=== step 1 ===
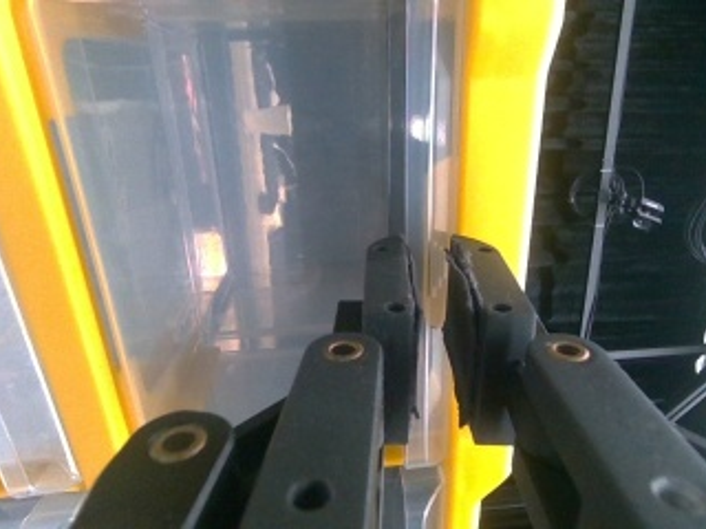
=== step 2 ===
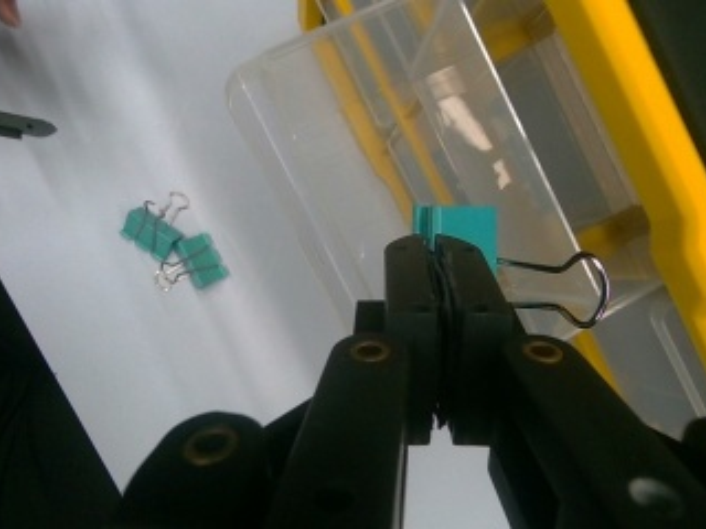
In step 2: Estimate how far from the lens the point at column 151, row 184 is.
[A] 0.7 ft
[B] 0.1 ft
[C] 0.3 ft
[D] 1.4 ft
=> D
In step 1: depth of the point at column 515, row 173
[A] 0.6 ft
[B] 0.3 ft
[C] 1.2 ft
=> B
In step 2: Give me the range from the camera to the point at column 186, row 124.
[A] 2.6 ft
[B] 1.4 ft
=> B
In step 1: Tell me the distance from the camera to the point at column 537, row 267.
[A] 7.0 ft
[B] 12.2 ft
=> A
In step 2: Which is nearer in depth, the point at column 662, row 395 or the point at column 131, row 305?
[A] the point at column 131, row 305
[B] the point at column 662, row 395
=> B
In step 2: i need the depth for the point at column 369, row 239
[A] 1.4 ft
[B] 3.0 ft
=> A
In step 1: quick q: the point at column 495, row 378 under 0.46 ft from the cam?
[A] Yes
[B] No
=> A
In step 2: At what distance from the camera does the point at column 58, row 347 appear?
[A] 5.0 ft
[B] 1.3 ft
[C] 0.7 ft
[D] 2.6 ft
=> B
